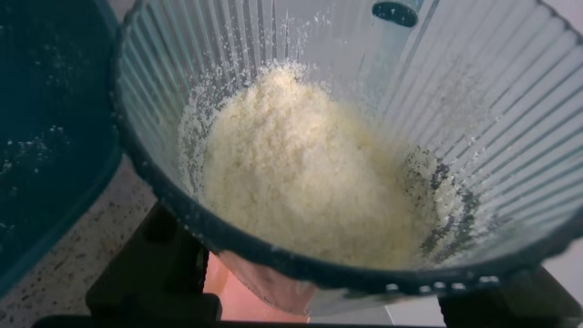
> what is distance of pixel 19,279 to the camera
In cm, please. Digits only.
9.2
> So how far away from us is pixel 81,260 in this picture in cm? Digits only.
16.3
> Please tell me the depth of pixel 75,257 as seen from the camera. In cm, please. Digits only.
16.1
